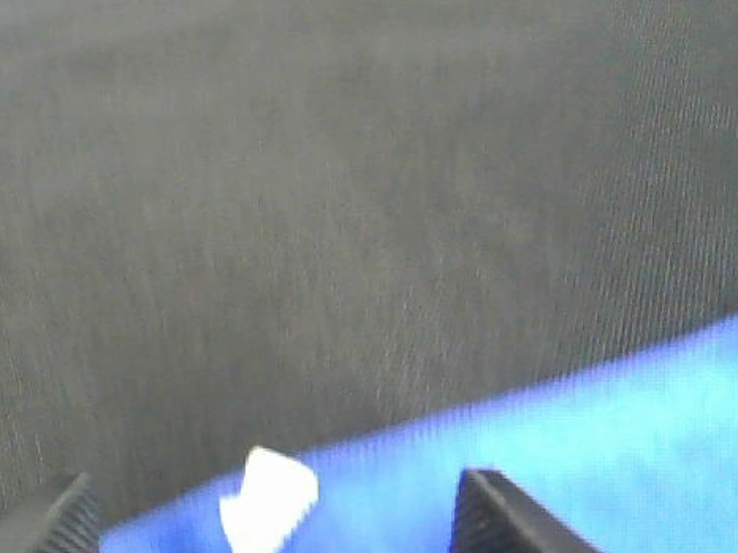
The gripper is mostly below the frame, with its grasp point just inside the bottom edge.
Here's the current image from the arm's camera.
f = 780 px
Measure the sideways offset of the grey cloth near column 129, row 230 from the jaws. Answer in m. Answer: left 0.049 meters
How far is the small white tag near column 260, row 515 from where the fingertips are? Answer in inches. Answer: approx. 3.3 inches
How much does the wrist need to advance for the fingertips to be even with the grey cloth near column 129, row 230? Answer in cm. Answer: approx. 17.1 centimeters
